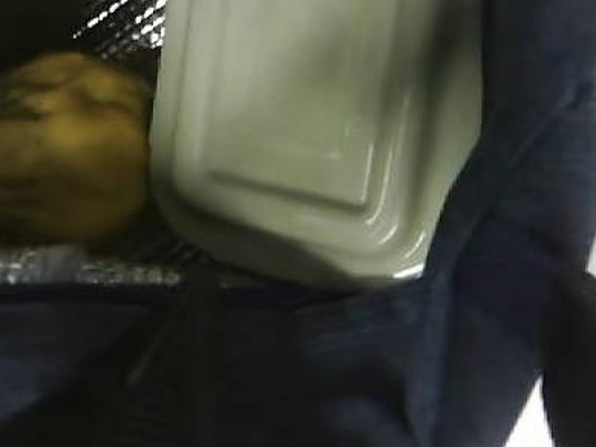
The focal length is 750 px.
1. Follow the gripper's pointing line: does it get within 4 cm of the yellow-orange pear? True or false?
False.
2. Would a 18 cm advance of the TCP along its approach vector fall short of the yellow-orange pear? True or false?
False.
